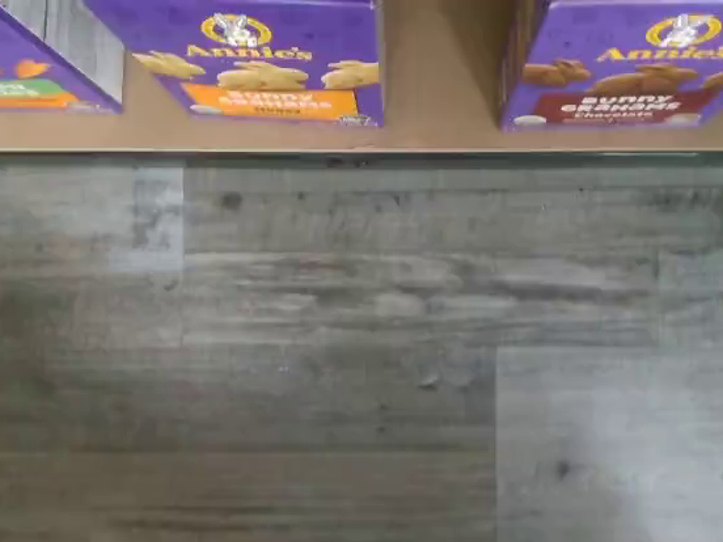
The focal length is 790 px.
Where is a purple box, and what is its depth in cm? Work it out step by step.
Position in the image: (288, 59)
Edge pixels: (142, 62), (380, 62)
Apparent span = 380 - 142 = 238 px
Real span ≈ 13.4 cm
Depth = focal length × real span / apparent span = 790 × 13.4 / 238 = 44.5 cm
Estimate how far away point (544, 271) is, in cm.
61.8
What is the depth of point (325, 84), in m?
0.46
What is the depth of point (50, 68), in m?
0.46
